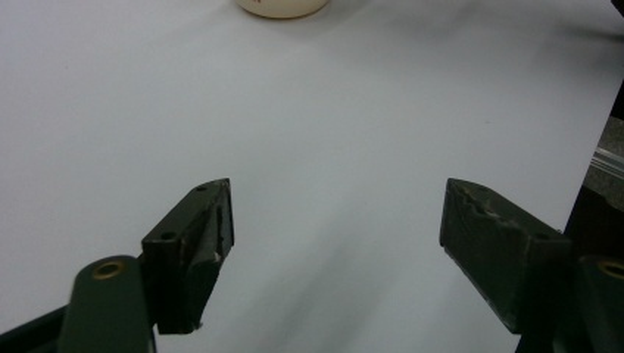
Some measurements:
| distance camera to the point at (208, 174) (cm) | 19.3 |
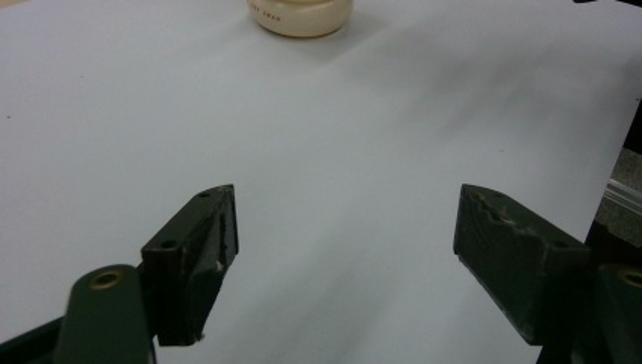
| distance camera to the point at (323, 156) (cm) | 22.0 |
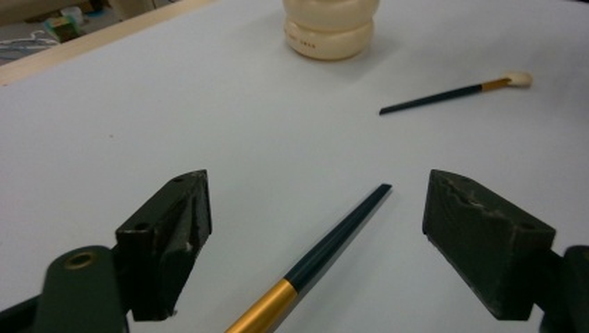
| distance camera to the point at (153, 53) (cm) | 34.4 |
